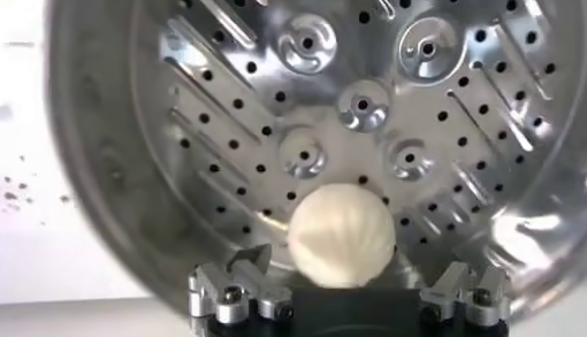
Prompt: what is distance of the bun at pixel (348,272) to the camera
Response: 23.6 cm

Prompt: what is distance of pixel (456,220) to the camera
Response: 26.9 cm

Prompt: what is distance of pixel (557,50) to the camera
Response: 21.3 cm

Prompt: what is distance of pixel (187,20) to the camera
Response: 21.8 cm

